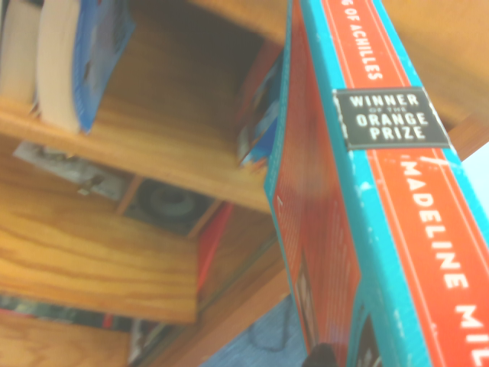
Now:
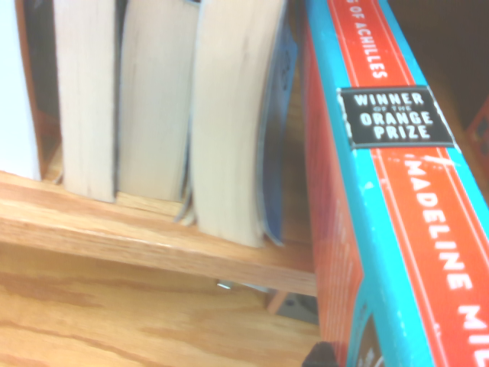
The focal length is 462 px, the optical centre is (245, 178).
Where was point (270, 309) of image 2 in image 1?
[118, 211]
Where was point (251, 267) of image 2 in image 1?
[69, 142]
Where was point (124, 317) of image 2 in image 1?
[2, 204]
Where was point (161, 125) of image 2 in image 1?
[23, 63]
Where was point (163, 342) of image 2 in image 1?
[32, 223]
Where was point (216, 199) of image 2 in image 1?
[51, 104]
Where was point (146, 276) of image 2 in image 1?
[22, 178]
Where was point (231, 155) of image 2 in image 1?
[58, 82]
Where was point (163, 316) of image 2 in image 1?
[34, 207]
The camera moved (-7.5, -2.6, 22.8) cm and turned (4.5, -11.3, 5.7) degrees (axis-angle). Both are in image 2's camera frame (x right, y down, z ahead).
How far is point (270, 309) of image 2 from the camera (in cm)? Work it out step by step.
Match in image 1: (118, 211)
Lens distortion: small
Without the rotation = (118, 211) rotated by (-4.5, 11.3, -5.7) degrees = (217, 254)
Shift in y = 254 - 309 = -55 px
Pixels from centre = 254 - 178 = 76 px
Depth = (focal length × move down - pixels from centre × move ahead) / shift = (462 × (-2.6) - 76 × 22.8) / (-55) = (-1201.2 - 1732.8) / (-55) = -2934 / (-55) = 53.3 cm
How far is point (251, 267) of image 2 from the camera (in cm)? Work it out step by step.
Match in image 1: (69, 142)
Lens distortion: small
Without the rotation = (69, 142) rotated by (-4.5, 11.3, -5.7) degrees = (167, 192)
Shift in x = 167 - 251 = -84 px
Pixels from centre = 167 - 245 = -78 px
Depth = (focal length × move right - pixels from centre × move ahead) / shift = (462 × (-7.5) - (-78) × 22.8) / (-84) = (-3465 - (-1778.4)) / (-84) = -1686.6 / (-84) = 20.1 cm
